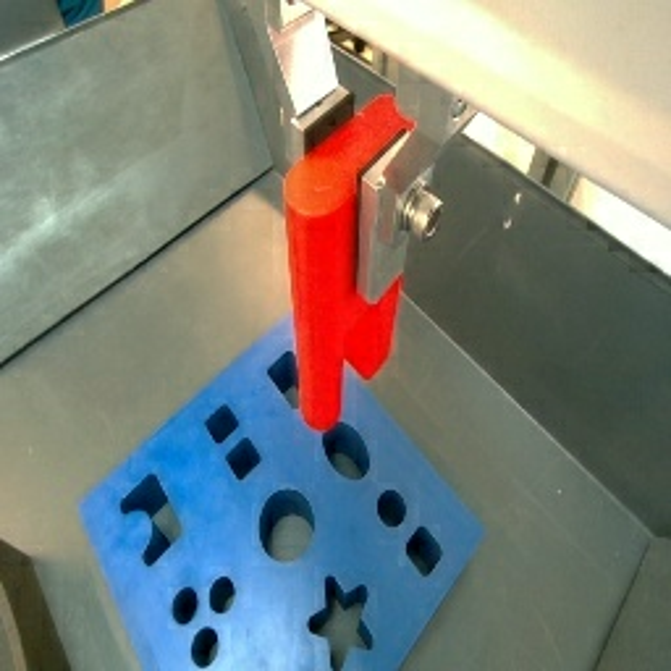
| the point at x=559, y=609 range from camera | 33.8 cm |
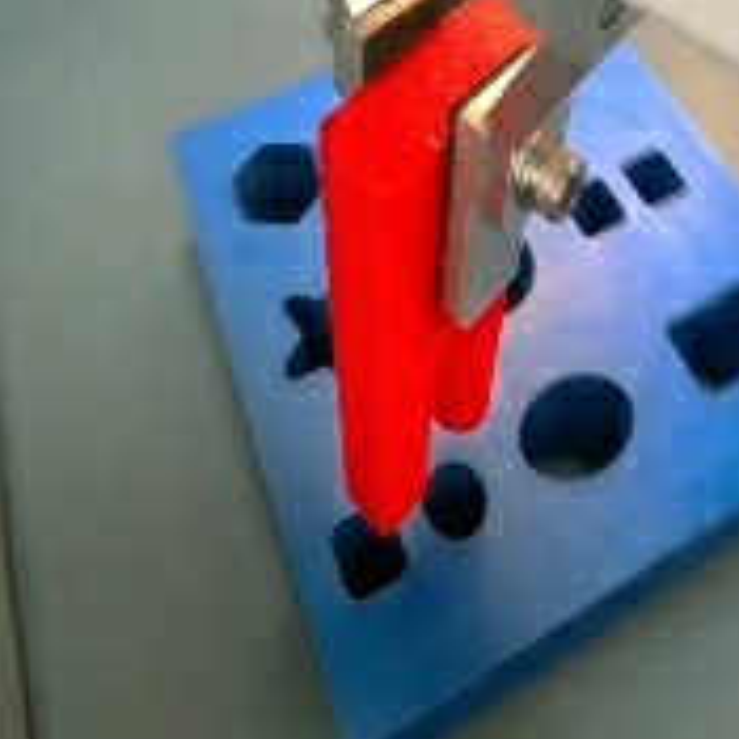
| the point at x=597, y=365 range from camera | 25.6 cm |
